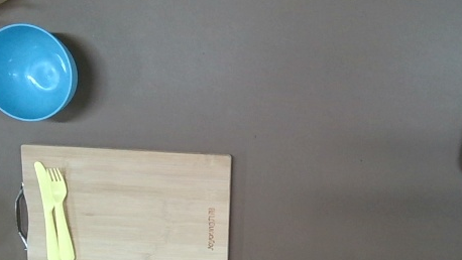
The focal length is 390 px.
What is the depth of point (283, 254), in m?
0.632
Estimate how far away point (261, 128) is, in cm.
60.0
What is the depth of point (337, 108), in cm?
59.1
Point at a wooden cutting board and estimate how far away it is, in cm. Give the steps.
Pixel: (147, 212)
Edges: (29, 217), (228, 227)
Size in the image = √((228 - 29)² + (227 - 217)²) = 199 px
Real size ≈ 32.5 cm
Depth = focal length · real size / size in the image = 390 · 32.5 / 199 = 63.7 cm
